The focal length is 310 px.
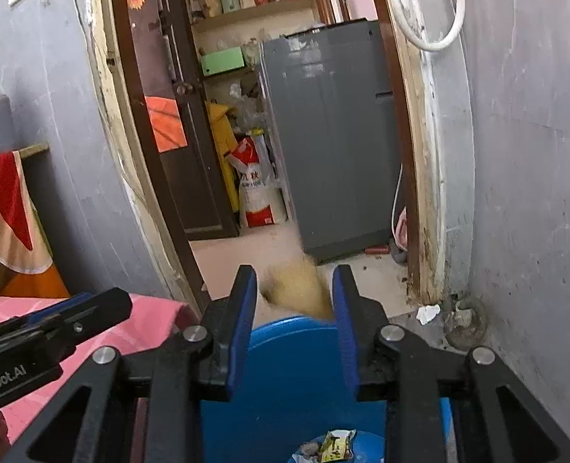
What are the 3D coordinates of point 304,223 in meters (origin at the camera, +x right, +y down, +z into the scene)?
(0.073, -0.028, 1.120)

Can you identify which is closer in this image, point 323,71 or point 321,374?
point 321,374

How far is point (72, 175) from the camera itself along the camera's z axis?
2.109 feet

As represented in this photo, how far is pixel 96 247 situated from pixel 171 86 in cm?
94.4

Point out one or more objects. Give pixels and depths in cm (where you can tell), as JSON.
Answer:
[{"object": "blurred tan wad", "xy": [296, 289]}, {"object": "crumpled paper", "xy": [428, 313], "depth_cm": 80.2}]

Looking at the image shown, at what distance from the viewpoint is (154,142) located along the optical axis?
752 millimetres

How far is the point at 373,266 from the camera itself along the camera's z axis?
1115mm

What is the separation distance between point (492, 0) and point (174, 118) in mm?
1391

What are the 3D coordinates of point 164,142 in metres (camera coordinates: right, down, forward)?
(-0.613, -0.436, 1.410)

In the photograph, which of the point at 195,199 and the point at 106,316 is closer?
the point at 106,316

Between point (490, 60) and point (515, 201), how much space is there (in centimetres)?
29.9

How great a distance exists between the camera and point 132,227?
2.341 ft

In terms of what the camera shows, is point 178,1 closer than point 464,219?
No

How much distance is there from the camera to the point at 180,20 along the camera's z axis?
1172 millimetres

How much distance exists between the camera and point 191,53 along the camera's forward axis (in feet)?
4.139

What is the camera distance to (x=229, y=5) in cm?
148.6

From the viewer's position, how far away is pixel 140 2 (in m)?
1.058

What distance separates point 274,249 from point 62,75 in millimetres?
1116
